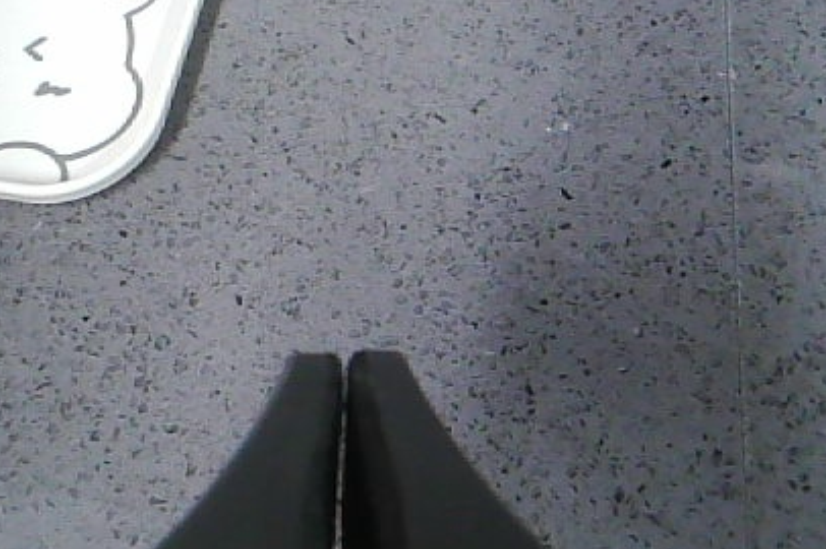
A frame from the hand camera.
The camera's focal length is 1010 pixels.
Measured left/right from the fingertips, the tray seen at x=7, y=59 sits 10.9 centimeters left.
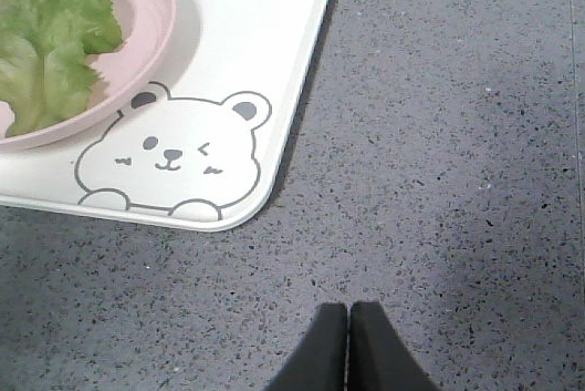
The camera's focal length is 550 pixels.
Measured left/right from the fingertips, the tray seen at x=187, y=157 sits 9.8 centimeters left.
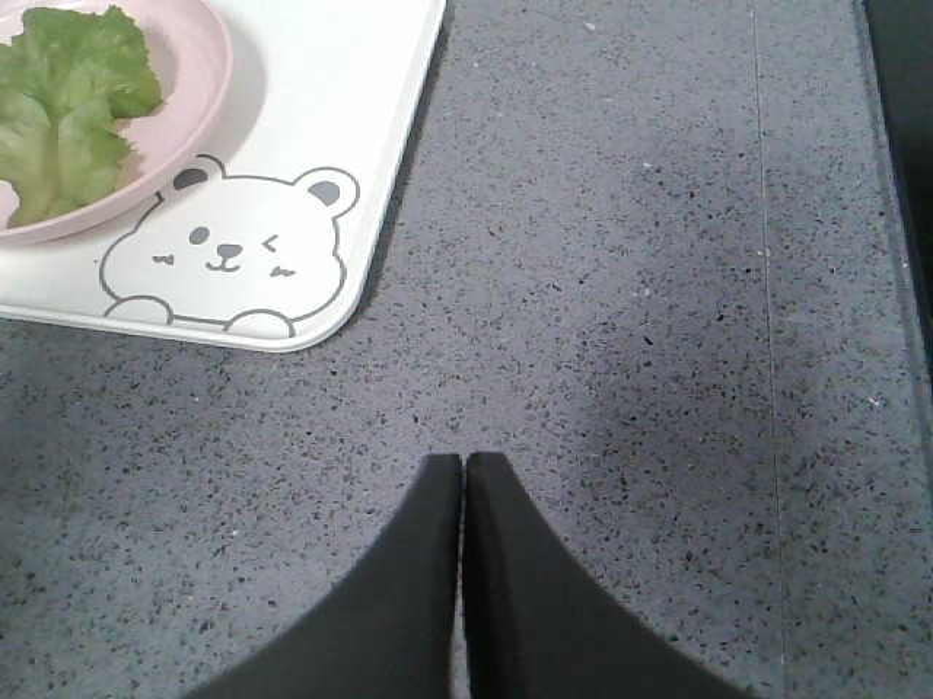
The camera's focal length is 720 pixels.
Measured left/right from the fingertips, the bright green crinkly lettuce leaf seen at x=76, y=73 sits 19.9 centimeters left.
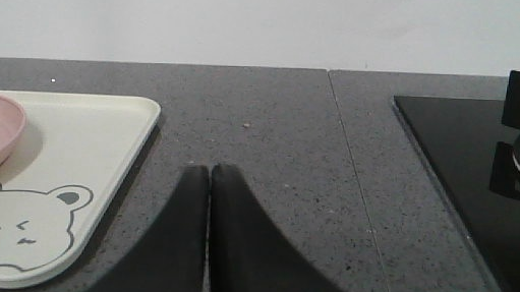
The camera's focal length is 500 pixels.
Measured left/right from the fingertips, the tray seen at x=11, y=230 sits 12.6 centimeters left.
